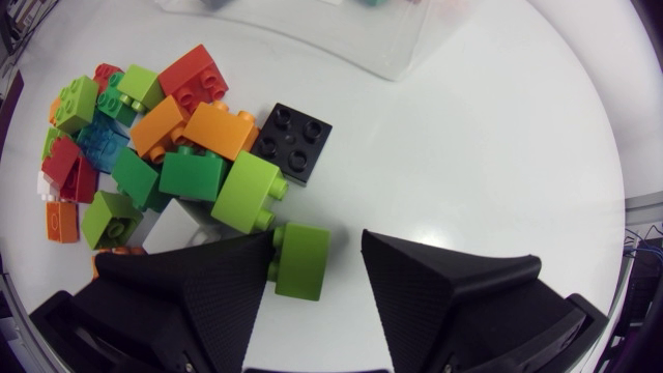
1. Tell me the distance from the viewpoint to the lime green brick seen at (301, 261).
0.091 m
2. Tell me the distance from the viewpoint to the point at (344, 31).
0.146 m
3. Tell me the distance from the viewpoint to the point at (339, 199).
0.128 m
4. Tell me the distance from the viewpoint to the point at (406, 151).
0.135 m
5. Tell me the distance from the viewpoint to the point at (358, 19).
0.150 m
6. Tell me the distance from the viewpoint to the point at (477, 114).
0.146 m
7. Can you estimate how far the point at (339, 199) is from the lime green brick seen at (301, 261)?
0.046 m
8. Is the point at (281, 320) less than 0.25 m from the camera?
yes
